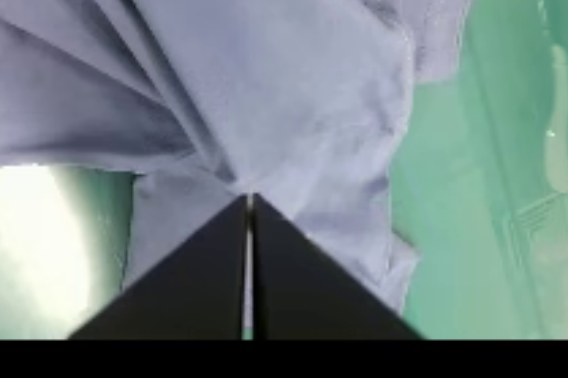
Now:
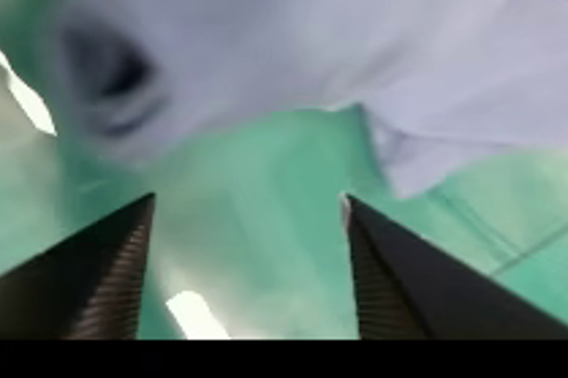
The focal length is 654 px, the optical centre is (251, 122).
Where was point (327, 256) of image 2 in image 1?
out of view
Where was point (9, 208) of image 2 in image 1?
out of view
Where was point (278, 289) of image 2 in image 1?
out of view
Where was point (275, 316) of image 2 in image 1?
out of view
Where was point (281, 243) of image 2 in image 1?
out of view
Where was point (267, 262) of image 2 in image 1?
out of view
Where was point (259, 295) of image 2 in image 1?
out of view
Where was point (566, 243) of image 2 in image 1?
out of view
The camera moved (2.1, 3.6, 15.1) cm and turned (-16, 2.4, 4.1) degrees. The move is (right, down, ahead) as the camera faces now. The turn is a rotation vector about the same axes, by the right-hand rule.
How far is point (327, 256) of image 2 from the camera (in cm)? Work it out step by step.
In image 1: out of view, so can't triangulate
Depth by eye ≈ 33.2 cm
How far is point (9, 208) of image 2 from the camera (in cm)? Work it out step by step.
In image 1: out of view, so can't triangulate
Depth by eye ≈ 27.3 cm
